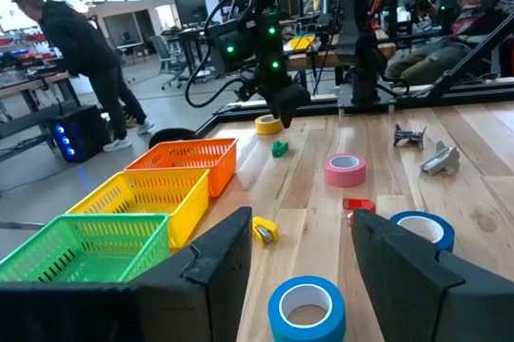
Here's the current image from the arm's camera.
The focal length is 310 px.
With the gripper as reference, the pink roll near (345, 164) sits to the right.
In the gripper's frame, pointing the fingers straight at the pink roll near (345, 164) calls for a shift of 9.4 centimeters to the right and 9.0 centimeters down.
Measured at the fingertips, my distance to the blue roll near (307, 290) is 17.3 centimeters.
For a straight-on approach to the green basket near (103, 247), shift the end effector 21.7 centimeters to the left and 15.3 centimeters down.
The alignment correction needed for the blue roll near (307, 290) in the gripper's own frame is 1.7 centimeters to the right and 12.8 centimeters down.
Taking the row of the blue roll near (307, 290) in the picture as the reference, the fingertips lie above it.
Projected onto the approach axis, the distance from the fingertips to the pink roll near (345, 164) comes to 34.4 centimeters.
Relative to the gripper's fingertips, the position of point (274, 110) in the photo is higher.
